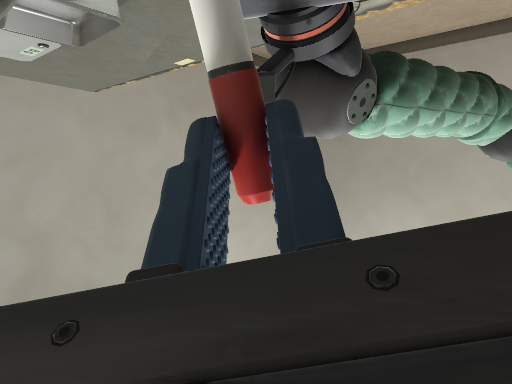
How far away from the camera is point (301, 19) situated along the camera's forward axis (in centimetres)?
27.0

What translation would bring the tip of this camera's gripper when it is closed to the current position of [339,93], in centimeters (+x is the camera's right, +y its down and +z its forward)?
(6.8, -5.4, 16.1)

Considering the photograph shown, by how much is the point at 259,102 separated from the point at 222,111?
0.044 ft

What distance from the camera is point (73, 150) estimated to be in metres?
2.218

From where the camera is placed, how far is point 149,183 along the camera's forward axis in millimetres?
2580

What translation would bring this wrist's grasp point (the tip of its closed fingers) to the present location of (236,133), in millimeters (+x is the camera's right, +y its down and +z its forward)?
(-3, 2, -9)

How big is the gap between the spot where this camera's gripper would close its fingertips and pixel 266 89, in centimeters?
11.4

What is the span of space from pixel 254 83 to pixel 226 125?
1.7cm

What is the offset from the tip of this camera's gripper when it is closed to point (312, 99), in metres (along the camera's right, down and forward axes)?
(0.047, -0.050, 0.165)

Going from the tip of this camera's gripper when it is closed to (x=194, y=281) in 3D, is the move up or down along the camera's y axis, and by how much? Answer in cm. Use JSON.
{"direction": "down", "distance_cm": 3.7}

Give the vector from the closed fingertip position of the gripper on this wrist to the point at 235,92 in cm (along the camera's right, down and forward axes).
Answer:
(-0.4, -1.2, -1.3)

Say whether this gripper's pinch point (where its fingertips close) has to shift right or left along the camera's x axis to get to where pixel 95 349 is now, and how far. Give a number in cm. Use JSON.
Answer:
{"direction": "left", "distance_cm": 2.1}

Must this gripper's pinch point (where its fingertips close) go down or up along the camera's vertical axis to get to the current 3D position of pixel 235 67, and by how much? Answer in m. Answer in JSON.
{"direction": "up", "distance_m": 0.020}

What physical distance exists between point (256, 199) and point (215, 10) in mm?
65

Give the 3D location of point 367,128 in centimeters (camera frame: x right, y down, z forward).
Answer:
(10.0, -5.7, 36.3)

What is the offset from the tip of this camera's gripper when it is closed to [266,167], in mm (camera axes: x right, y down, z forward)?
(7, 13, -7)

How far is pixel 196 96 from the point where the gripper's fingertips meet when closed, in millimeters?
2793

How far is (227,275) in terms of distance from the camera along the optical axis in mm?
67

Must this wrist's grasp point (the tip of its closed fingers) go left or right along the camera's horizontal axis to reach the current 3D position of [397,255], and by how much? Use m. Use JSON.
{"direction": "right", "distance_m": 0.025}

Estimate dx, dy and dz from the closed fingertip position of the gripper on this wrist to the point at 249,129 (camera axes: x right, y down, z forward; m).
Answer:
(0.001, 0.000, -0.010)
